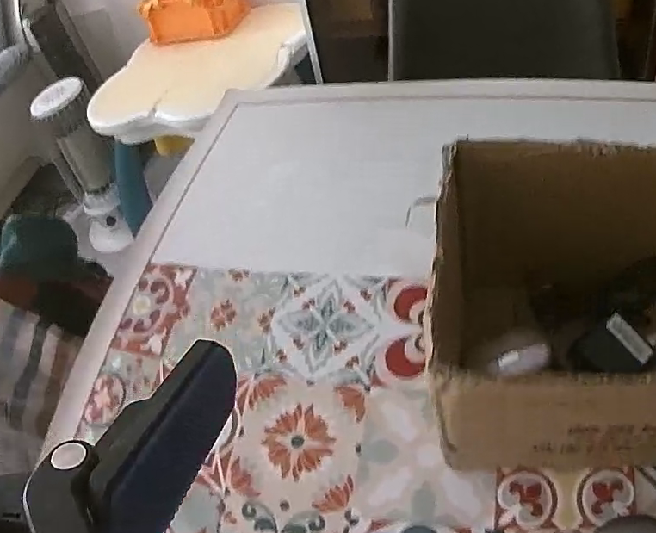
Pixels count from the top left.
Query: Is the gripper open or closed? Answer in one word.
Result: Open
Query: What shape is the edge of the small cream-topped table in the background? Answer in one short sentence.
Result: Its edge is wavy, with rounded, scalloped curves.
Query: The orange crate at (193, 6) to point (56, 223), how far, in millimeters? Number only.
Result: 1064
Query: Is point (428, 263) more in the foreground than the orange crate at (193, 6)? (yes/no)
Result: Yes.
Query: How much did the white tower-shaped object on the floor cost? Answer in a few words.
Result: Can't tell from the photo.
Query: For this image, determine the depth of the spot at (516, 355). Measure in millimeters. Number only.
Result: 321
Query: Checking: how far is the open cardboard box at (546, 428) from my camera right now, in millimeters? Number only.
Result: 236
